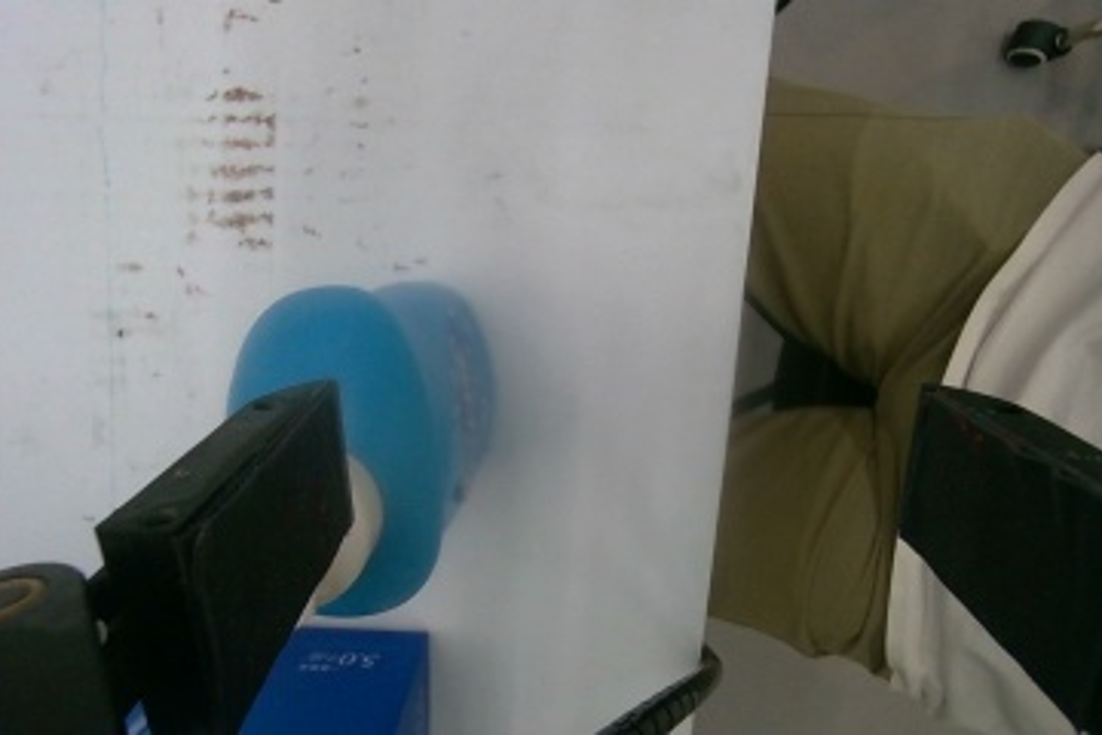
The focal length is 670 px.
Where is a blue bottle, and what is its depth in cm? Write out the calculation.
Position in the image: (393, 341)
Edges: (320, 288), (437, 554)
Apparent size = √((437 - 320)² + (554 - 288)²) = 291 px
Actual size ≈ 6.9 cm
Distance from the camera = focal length × actual size / apparent size = 670 × 6.9 / 291 = 15.9 cm
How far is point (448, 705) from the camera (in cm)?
31.9
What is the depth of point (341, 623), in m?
0.31
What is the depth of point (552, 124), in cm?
28.7
